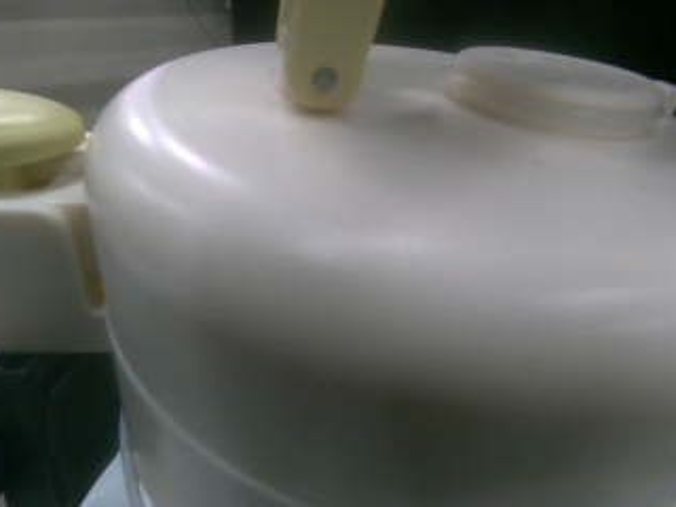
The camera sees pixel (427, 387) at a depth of 1.6 inches.
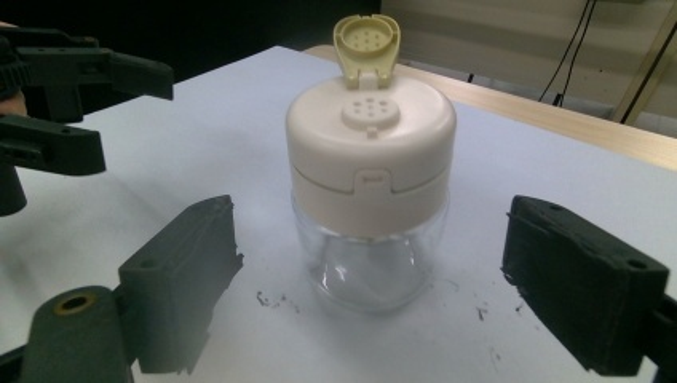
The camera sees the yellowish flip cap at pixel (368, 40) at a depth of 6.9 inches.
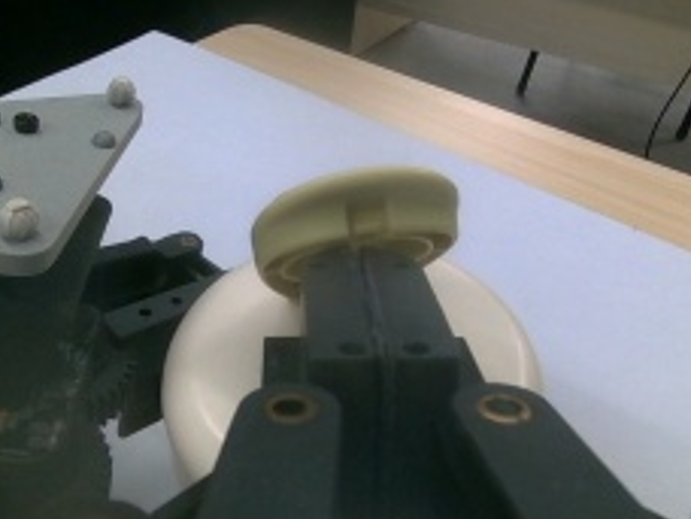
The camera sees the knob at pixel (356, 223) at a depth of 4.3 inches.
